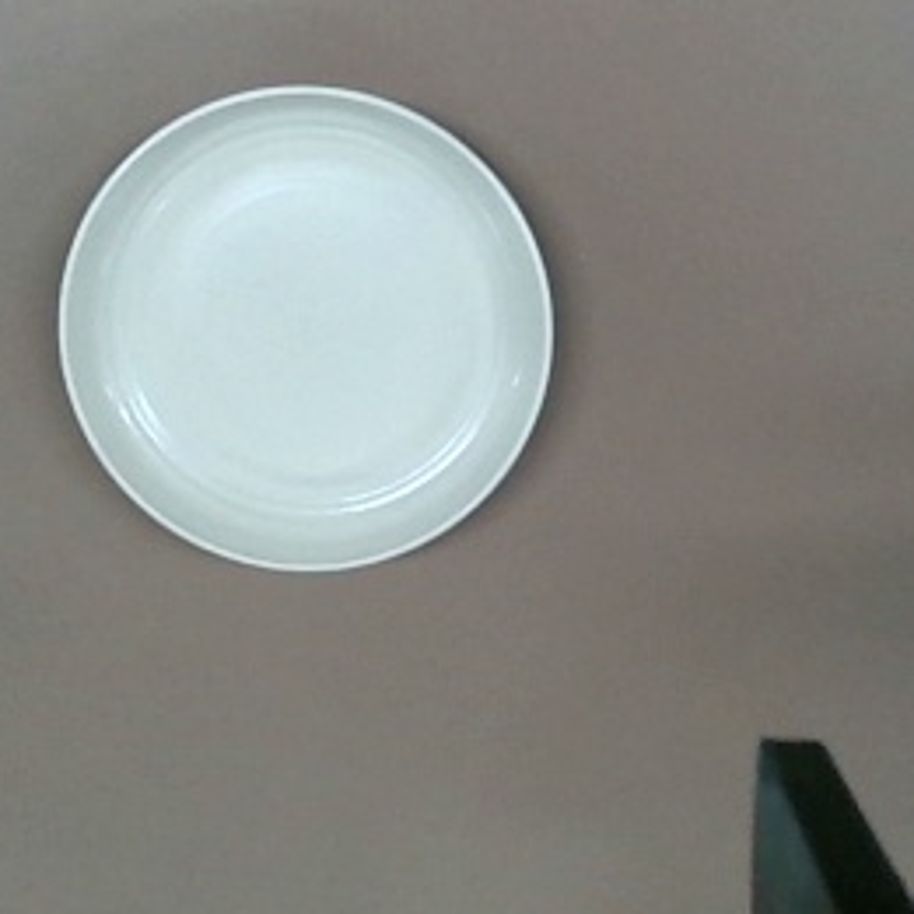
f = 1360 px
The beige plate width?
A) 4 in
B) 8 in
B
